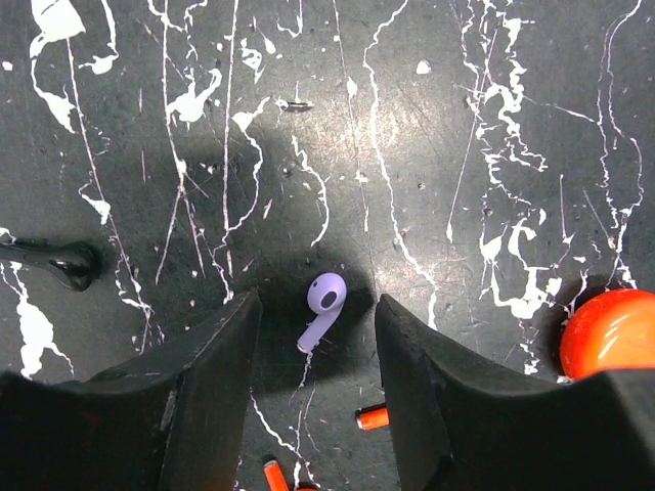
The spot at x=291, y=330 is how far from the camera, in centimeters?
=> about 15.5 cm
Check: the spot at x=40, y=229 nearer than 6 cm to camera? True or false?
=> false
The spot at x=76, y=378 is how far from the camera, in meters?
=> about 0.148 m
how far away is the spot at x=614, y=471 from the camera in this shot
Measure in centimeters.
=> about 3.3 cm
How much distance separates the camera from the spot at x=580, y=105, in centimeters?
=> about 15.3 cm
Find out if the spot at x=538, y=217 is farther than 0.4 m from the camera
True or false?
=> false
